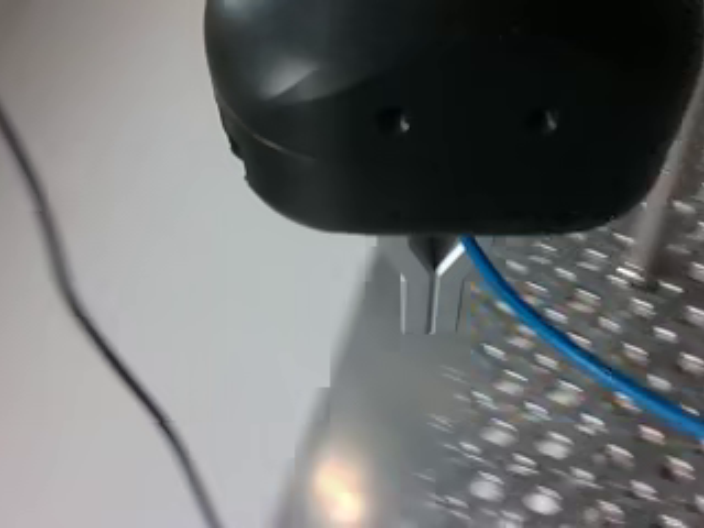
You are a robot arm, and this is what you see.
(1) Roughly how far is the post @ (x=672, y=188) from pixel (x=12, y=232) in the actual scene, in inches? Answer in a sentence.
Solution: Taking depth into account, the post @ (x=672, y=188) and pixel (x=12, y=232) are 12.8 inches apart.
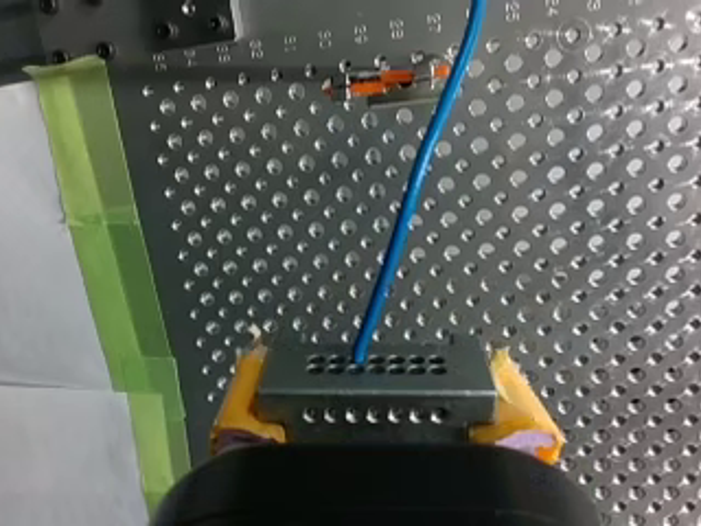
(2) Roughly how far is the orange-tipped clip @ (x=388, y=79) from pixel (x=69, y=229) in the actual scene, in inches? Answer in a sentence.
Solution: Taking depth into account, the orange-tipped clip @ (x=388, y=79) and pixel (x=69, y=229) are 11.9 inches apart.
